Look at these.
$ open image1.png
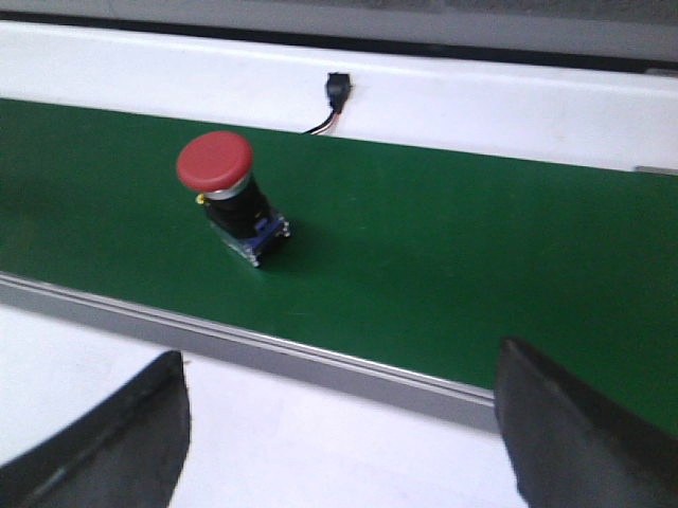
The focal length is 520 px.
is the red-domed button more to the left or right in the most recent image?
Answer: Left
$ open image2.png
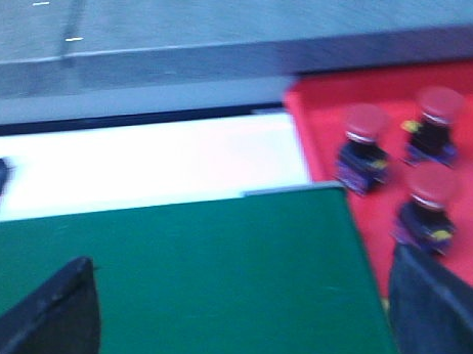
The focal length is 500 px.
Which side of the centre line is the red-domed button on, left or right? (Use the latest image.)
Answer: Right
